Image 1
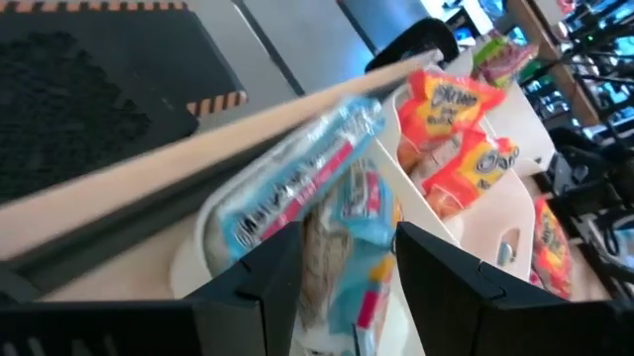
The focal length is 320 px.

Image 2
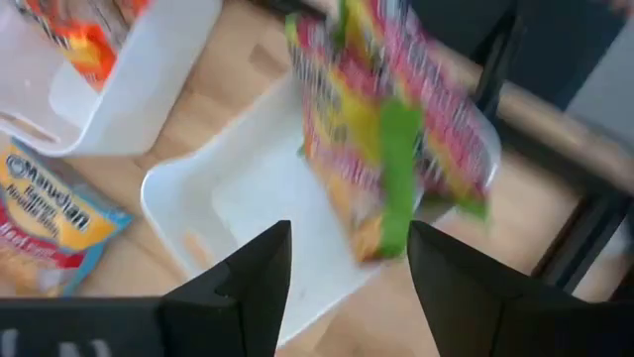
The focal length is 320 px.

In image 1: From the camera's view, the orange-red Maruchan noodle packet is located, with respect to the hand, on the right.
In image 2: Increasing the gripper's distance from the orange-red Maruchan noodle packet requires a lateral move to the right.
